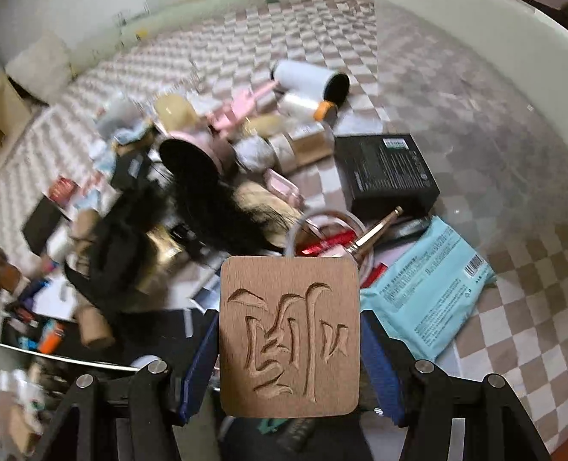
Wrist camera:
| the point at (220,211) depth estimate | 0.271 metres |
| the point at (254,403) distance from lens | 0.090 metres |
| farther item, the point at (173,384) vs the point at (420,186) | the point at (420,186) |
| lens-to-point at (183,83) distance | 0.509 metres |
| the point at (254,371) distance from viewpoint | 0.094 metres |
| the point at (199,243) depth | 0.288 metres |
